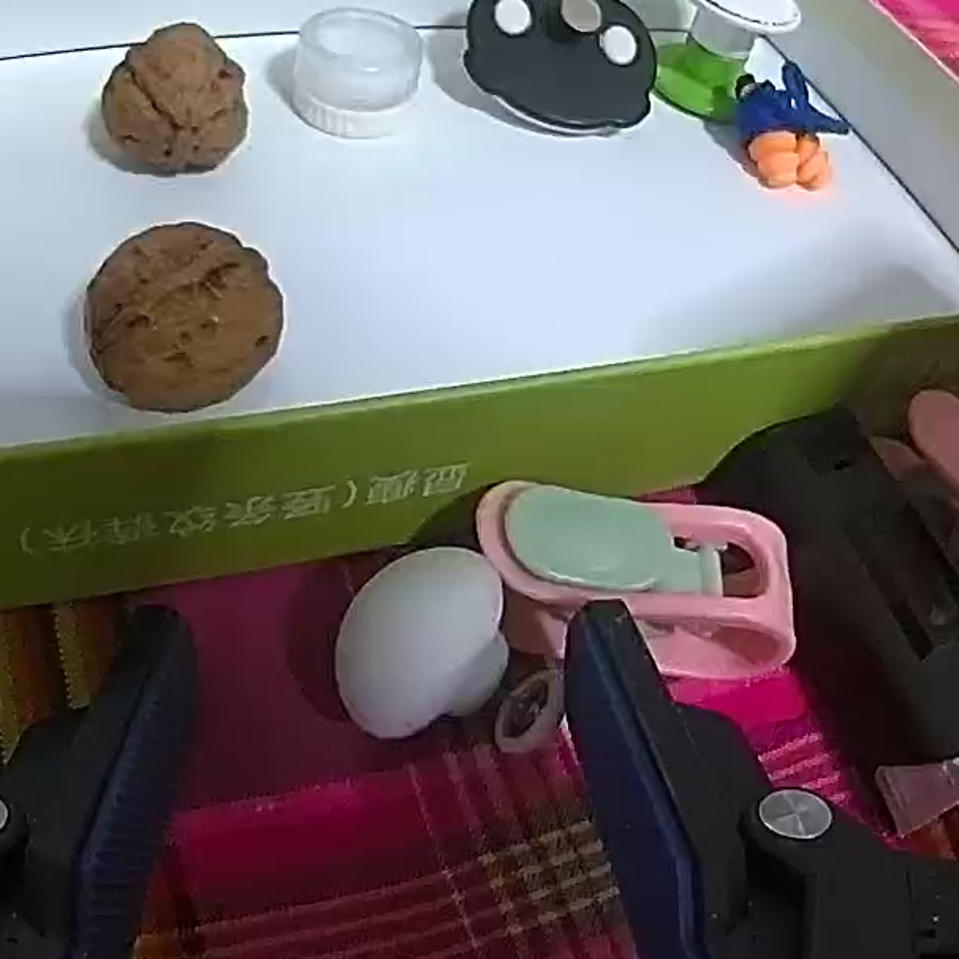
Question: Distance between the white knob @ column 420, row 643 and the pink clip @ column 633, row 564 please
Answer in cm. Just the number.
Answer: 3.1

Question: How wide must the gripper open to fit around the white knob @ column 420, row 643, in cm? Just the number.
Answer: 2.0

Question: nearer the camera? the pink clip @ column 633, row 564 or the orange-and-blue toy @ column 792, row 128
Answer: pink clip

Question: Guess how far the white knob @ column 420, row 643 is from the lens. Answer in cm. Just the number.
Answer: 11.0

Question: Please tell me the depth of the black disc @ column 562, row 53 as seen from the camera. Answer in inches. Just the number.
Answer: 8.4

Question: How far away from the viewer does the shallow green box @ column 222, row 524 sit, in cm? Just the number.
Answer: 12.1

